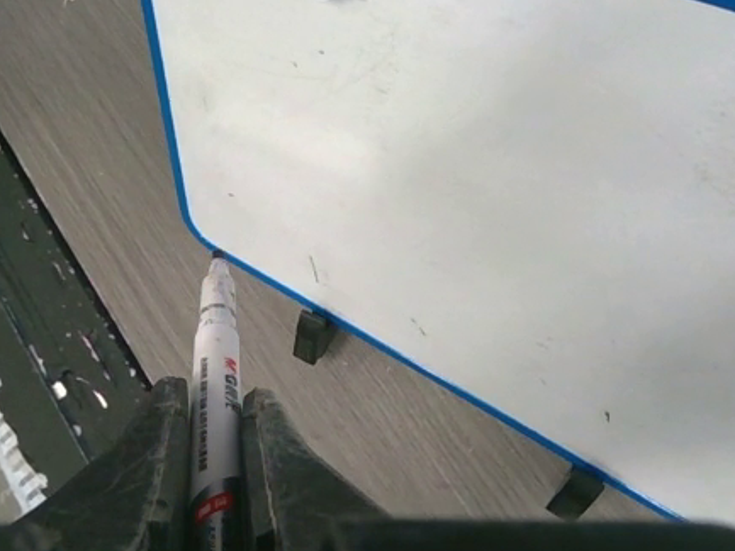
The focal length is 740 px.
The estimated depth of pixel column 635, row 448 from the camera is 314 millimetres.
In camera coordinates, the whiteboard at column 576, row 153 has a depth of 237 millimetres.
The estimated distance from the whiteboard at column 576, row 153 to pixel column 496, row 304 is 86 millimetres.
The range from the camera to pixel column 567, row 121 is 230 millimetres.
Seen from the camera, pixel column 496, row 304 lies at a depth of 306 millimetres.
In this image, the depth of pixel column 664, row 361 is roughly 274 millimetres.
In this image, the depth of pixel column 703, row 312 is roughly 250 millimetres.
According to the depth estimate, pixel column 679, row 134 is 214 millimetres from the camera.
